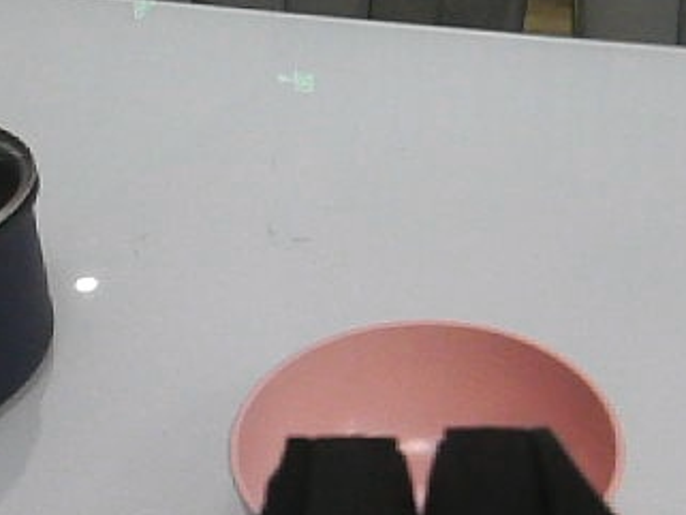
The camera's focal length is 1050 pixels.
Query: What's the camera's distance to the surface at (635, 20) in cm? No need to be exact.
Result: Around 122 cm
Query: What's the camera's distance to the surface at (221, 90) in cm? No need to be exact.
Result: Around 81 cm
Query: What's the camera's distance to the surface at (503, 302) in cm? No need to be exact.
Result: Around 54 cm
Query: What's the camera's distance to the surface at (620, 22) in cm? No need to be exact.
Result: Around 121 cm
